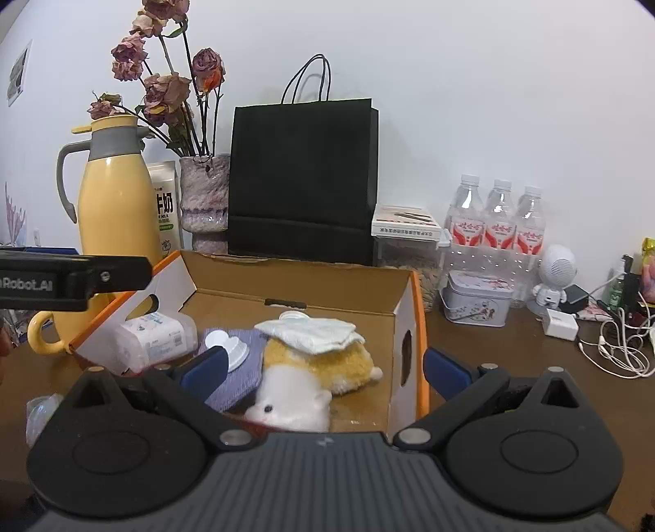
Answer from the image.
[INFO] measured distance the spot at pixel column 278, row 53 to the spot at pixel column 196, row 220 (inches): 14.9
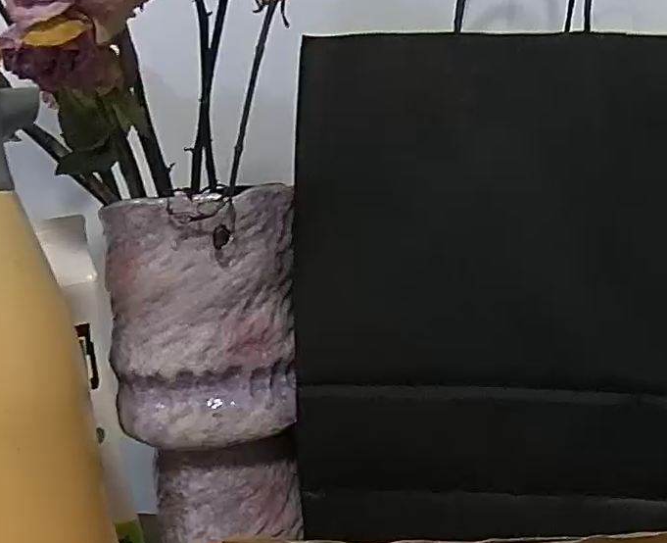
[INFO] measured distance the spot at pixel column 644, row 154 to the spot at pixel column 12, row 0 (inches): 12.9
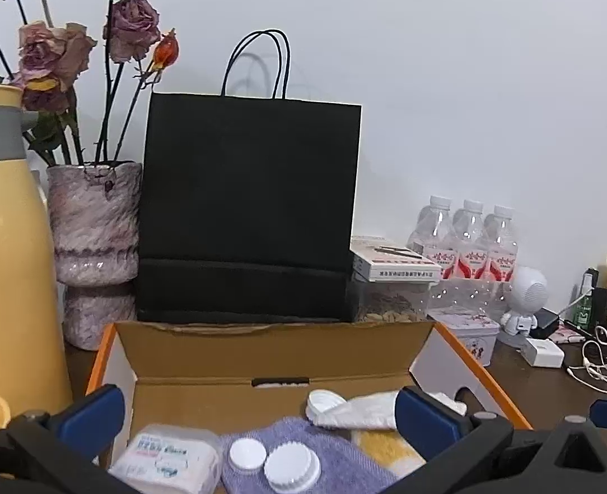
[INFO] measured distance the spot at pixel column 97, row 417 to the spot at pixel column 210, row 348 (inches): 10.7
